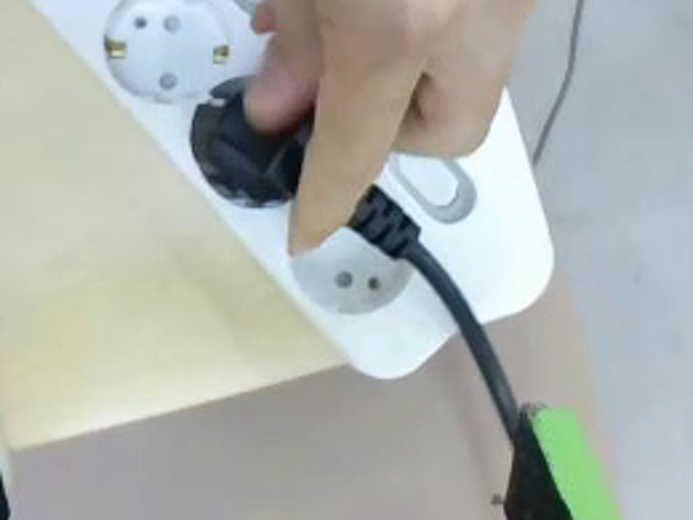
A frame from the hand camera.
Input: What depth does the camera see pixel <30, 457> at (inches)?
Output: Approximately 14.6 in.
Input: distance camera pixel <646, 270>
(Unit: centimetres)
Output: 138.1 cm.
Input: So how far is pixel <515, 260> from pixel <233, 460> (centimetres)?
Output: approx 13.9 cm
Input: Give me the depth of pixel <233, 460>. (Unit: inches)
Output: Somewhere near 15.0 in.
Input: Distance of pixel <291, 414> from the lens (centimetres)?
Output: It's 38.4 cm away.
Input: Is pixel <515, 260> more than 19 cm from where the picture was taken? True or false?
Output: true
